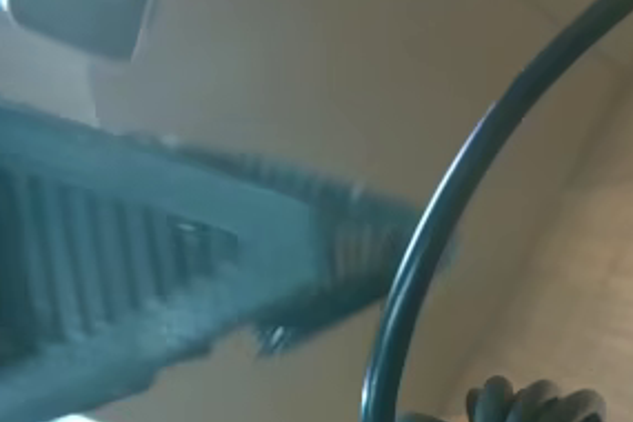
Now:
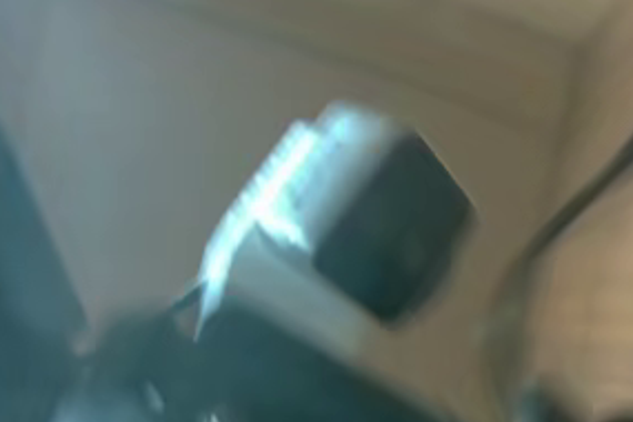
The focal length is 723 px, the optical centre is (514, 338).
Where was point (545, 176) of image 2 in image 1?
[602, 113]
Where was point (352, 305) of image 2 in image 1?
moved
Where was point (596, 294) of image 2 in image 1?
[629, 246]
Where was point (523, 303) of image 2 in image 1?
[543, 233]
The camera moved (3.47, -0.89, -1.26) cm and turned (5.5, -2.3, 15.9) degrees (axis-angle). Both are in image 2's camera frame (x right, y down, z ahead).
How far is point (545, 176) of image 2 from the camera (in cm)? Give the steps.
Match in image 1: (602, 113)
Lens distortion: small
Corrected for the turn = (602, 113) rotated by (-5.5, 2.3, -15.9) degrees = (574, 167)
Parallax in x = 574 - 545 = 29 px
Pixels from centre = 574 - 514 = 60 px
Depth = (focal length * move right - pixels from centre * move ahead) / parallax = (723 * 3.47 - 60 * (-1.26)) / 29 = (2508.81 - (-75.6)) / 29 = 2584.41 / 29 = 89.1 cm
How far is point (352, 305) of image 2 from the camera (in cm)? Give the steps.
Match in image 1: it moved, so can't triangulate
Estimated depth: about 17.8 cm
